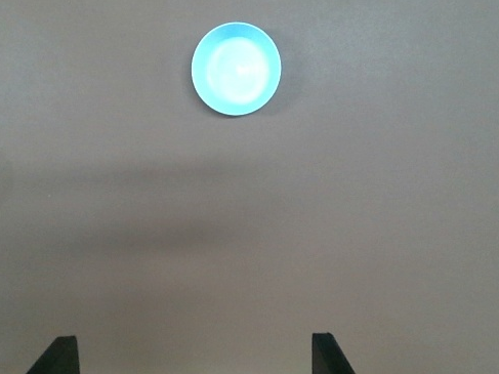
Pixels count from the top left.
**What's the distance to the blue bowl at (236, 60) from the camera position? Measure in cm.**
roughly 56.2 centimetres

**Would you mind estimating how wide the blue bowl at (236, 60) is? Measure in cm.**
roughly 12.3 centimetres

